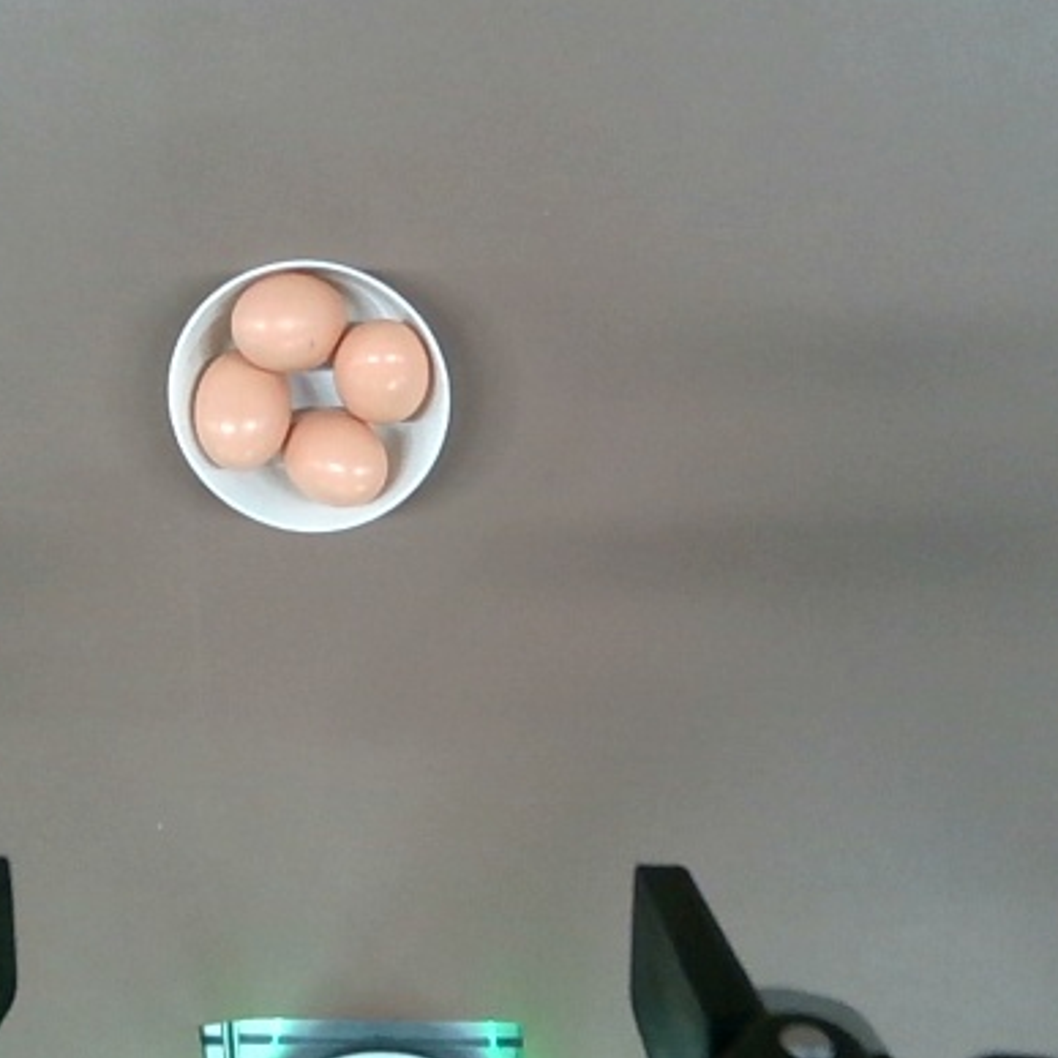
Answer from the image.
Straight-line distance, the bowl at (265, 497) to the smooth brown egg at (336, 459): 0.040 m.
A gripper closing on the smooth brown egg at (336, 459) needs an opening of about 0.044 m.
